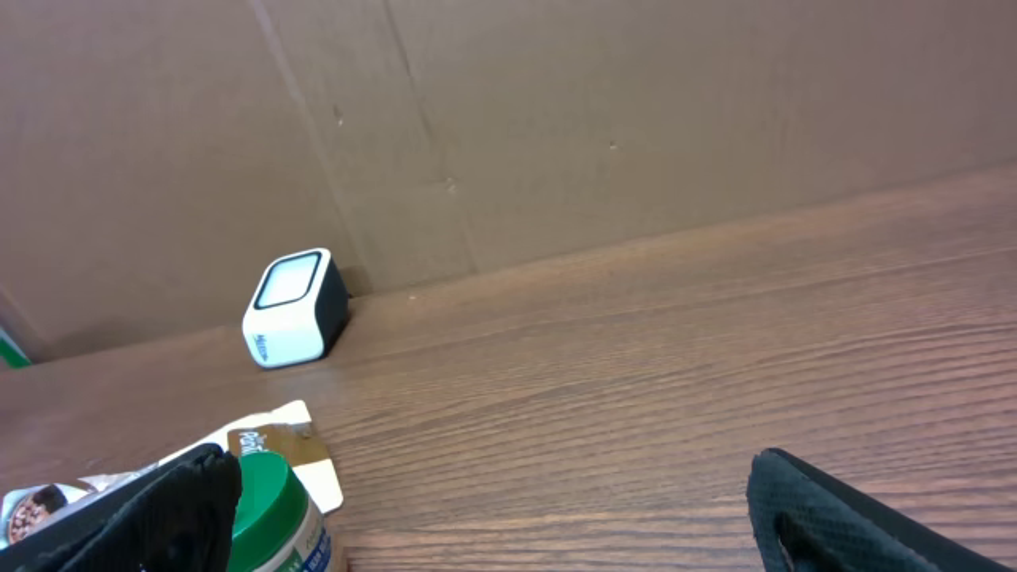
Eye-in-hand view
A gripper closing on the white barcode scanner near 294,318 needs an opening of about 0.12 m.
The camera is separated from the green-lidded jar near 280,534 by 0.25 m.
